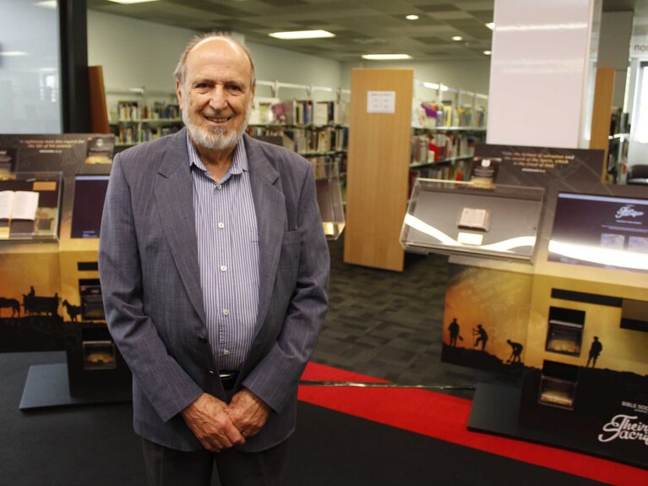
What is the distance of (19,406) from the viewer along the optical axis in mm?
2940

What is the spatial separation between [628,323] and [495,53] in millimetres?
1802

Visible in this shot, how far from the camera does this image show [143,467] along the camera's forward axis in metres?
2.43

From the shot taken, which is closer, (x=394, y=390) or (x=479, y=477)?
(x=479, y=477)

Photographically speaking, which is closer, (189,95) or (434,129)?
(189,95)

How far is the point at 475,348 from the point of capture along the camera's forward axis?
286cm

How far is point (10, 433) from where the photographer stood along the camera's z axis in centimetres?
271

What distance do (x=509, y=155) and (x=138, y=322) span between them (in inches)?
85.2

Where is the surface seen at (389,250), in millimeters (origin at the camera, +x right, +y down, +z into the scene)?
(683, 80, 6068)

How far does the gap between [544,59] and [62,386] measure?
10.6ft

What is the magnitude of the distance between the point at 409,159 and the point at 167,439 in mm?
4739

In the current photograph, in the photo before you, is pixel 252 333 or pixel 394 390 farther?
pixel 394 390

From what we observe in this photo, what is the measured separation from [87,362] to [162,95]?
7272 millimetres

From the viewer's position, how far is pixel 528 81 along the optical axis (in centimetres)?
334

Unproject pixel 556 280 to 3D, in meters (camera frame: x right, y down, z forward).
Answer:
(1.02, 0.16, 2.55)

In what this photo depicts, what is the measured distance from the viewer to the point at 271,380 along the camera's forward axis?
143 centimetres

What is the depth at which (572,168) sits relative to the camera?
276 centimetres

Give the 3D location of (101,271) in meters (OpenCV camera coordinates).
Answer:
(-0.55, 0.07, 1.42)

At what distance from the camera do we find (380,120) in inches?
230

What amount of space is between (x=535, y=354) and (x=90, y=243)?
7.15 feet

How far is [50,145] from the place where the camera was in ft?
9.91

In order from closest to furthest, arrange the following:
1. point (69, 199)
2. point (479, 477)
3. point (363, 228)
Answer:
point (479, 477)
point (69, 199)
point (363, 228)

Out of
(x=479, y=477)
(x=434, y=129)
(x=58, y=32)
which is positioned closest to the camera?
(x=479, y=477)
